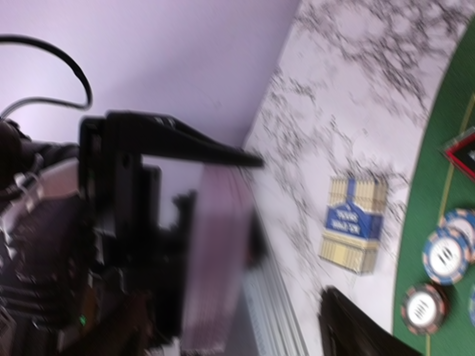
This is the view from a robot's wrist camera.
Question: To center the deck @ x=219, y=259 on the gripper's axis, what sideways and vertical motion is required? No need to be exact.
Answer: left: 5 millimetres; up: 33 millimetres

